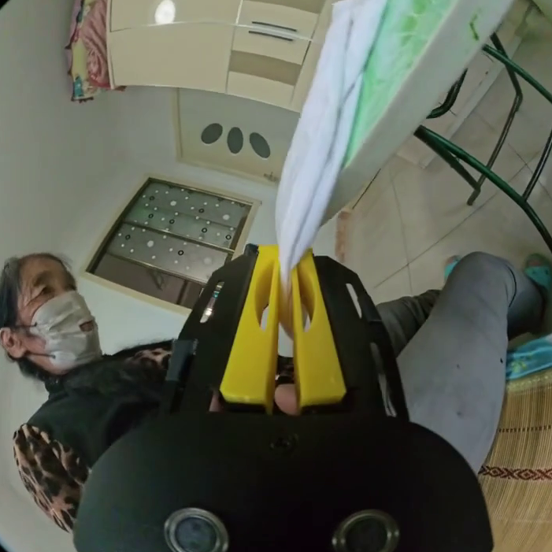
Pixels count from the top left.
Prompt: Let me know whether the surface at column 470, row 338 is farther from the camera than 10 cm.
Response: Yes.

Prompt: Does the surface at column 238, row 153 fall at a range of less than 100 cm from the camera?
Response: No.

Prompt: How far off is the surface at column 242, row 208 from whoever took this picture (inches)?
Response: ~101.9 in.

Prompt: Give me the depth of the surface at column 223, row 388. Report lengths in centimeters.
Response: ~6.1 cm.

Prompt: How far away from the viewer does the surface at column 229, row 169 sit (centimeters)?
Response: ~260.0 cm.

